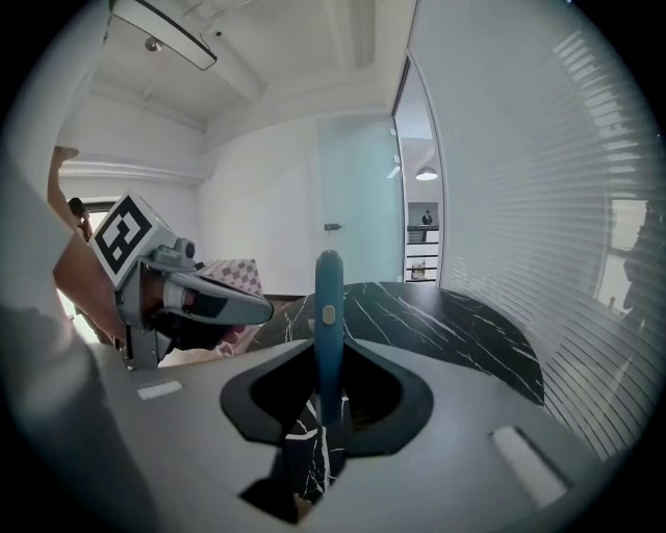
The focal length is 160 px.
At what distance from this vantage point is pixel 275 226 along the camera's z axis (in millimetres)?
1958

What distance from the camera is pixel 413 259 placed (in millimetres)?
2151

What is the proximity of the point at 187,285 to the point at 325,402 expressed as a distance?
13.6cm

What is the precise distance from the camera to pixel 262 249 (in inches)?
81.48

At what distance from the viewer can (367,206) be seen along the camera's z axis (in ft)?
5.62

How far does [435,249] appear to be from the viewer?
2056mm

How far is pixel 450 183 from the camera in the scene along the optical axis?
0.68m

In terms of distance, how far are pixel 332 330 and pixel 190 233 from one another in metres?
3.19

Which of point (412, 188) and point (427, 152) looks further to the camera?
point (412, 188)

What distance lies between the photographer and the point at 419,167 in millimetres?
3175

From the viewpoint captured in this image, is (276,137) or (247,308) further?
(276,137)

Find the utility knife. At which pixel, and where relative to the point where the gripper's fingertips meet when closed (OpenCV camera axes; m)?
[329,303], offset (0.005, -0.030, -0.024)

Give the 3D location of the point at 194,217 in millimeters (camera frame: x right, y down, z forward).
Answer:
(-2410, -781, 2144)

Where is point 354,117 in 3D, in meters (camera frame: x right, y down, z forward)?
(0.264, -1.754, 1.484)

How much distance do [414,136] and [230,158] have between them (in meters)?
2.64

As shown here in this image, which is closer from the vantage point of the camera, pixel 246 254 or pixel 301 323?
pixel 301 323

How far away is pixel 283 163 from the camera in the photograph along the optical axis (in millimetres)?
1750

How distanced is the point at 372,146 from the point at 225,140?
223.7 centimetres
